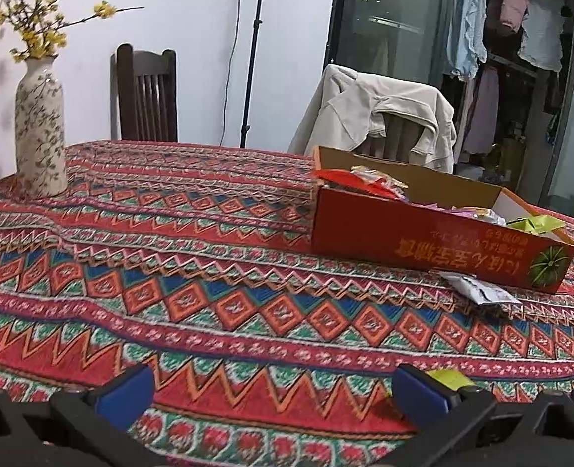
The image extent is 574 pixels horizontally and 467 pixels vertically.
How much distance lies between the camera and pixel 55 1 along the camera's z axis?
37.7 centimetres

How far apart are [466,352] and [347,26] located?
6.701ft

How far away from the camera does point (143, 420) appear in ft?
0.54

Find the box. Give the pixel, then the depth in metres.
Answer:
[437, 237], 0.358 metres

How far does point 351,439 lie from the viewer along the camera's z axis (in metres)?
0.18

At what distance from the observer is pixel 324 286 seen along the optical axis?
32.3 centimetres

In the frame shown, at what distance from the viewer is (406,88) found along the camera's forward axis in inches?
48.37

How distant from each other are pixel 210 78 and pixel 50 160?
50.87 inches

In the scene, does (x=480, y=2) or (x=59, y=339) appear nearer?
(x=59, y=339)

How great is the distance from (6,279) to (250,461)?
262mm

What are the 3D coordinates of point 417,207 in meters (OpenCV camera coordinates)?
(0.126, -0.027, 0.346)

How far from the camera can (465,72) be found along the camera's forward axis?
7.694ft

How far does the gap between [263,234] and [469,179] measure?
1.205 ft

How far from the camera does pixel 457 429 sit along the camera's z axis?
0.07 meters

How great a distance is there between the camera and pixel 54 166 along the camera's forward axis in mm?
424

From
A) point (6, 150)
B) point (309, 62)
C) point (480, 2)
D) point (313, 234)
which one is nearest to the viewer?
point (313, 234)

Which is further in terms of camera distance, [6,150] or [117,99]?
[117,99]

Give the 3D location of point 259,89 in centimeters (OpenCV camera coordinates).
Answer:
(-13.8, -75.3, 184.2)

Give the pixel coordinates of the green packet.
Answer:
[452, 379]
